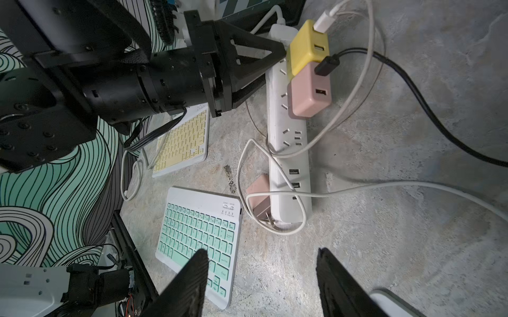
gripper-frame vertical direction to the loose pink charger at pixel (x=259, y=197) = down
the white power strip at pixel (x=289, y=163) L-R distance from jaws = right 3.3 cm
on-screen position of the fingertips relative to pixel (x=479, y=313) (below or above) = above
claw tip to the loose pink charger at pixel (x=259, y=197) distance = 13.7 cm
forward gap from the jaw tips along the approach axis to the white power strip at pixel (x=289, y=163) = 11.3 cm
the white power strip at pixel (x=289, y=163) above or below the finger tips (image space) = above
